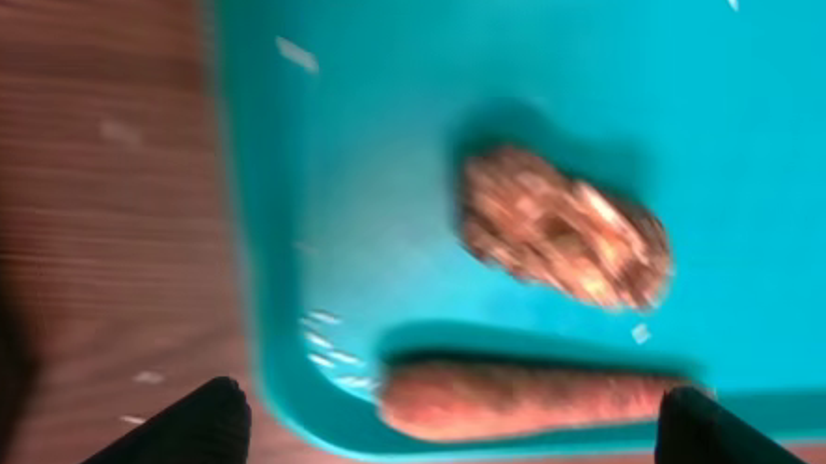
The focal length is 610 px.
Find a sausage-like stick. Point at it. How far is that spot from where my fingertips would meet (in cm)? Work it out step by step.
Where the fingertips would meet: at (449, 410), depth ≈ 9.5 cm
Sausage-like stick: at (450, 399), depth ≈ 19.7 cm
Ahead = object depth - fingertip depth = 19.7 - 9.5 = 10.2 cm
Right of the fingertips ≈ -0.1 cm
Down from the fingertips ≈ 3.3 cm
Total distance = √(ahead² + right² + down²) = √(10.2² + (-0.1)² + 3.3²) = 10.7 cm
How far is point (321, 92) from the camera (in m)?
0.165
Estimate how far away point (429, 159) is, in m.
0.178
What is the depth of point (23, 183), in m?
0.169
